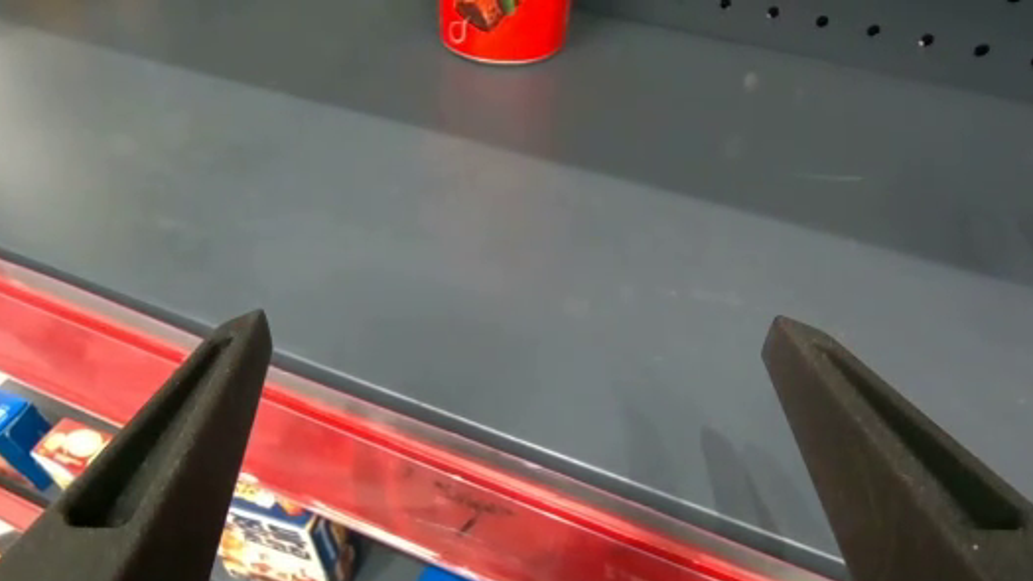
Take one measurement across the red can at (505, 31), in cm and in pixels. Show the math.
True size ~ 5.8 cm
Edges: (440, 31), (564, 31)
Apparent size = 564 - 440 = 124 px
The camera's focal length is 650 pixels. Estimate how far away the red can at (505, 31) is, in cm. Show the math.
Depth = focal length * true size / apparent size = 650 * 5.8 / 124 = 30.4 cm
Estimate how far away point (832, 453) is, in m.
0.100
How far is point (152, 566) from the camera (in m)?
0.076
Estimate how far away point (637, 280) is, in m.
0.205
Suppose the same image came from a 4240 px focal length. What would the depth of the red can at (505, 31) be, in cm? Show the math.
Depth = focal length * true size / apparent size = 4240 * 5.8 / 124 = 198.3 cm
